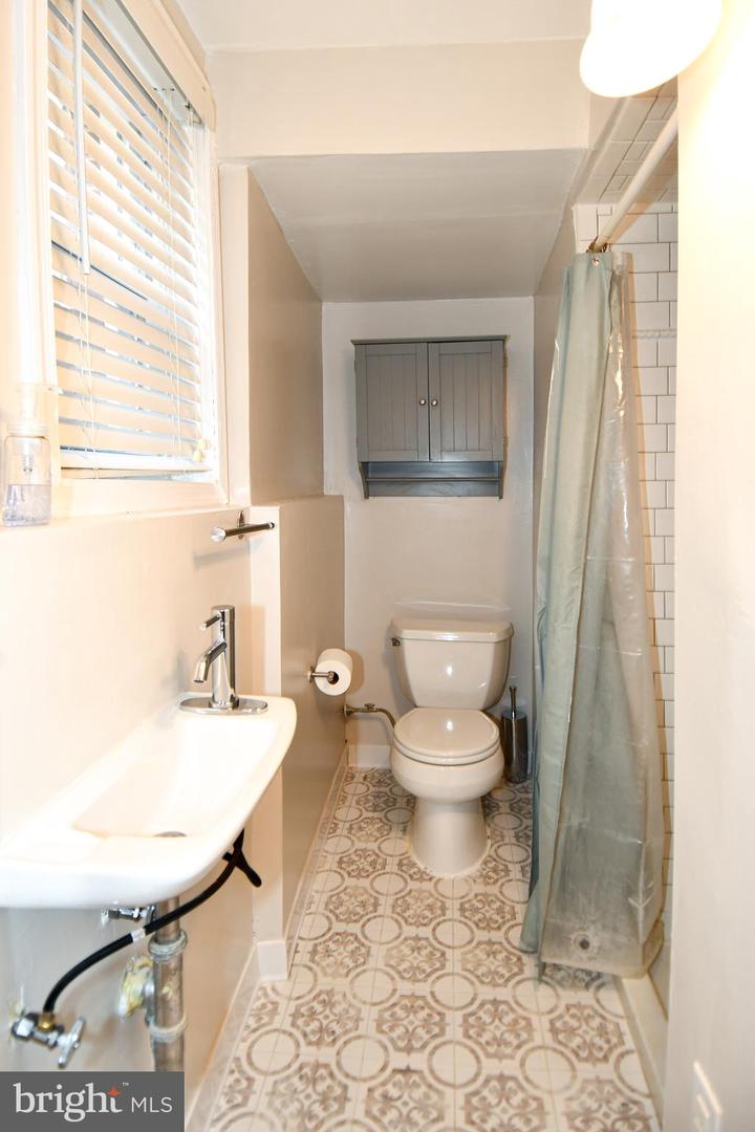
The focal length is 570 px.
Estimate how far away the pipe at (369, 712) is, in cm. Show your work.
Edges: (343, 708), (395, 718)
Physical size: about 22.6 cm
Size in the image = sqrt((395 - 343)^2 + (718 - 708)^2) = 53 px
Depth = focal length * physical size / size in the image = 570 * 22.6 / 53 = 243.1 cm
